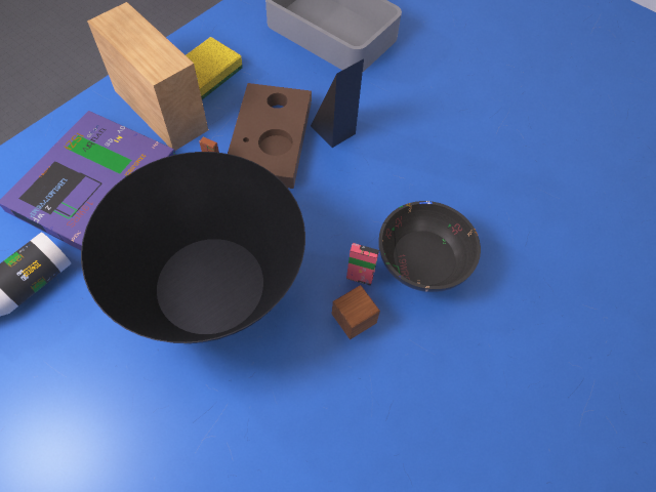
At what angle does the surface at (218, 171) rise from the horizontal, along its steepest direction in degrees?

68

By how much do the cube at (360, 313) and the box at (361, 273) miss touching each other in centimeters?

2.0

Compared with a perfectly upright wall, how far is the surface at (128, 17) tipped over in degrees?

90

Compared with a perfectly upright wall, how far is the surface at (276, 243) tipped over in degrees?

26

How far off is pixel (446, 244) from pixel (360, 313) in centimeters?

15.6

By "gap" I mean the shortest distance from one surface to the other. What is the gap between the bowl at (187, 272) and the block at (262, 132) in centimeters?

7.1

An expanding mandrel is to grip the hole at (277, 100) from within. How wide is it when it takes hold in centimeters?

2.9

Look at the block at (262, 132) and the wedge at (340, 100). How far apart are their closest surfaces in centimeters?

0.5

